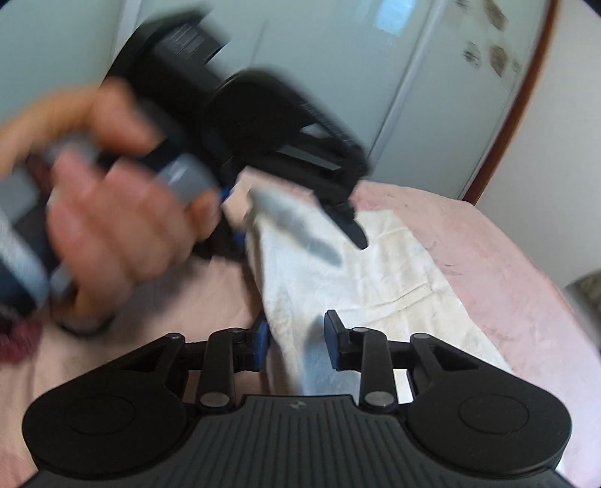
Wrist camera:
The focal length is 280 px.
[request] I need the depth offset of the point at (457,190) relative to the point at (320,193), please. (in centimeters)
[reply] 119.3 centimetres
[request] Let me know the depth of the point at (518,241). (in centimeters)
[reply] 111.3 centimetres
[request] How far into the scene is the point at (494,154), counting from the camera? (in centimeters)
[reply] 117.9 centimetres
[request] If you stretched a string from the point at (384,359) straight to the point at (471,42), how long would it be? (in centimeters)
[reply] 121.2 centimetres
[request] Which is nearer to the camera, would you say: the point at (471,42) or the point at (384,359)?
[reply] the point at (384,359)
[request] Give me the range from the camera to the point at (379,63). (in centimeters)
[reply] 66.6 centimetres
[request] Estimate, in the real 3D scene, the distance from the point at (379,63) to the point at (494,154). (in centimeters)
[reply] 94.5 centimetres
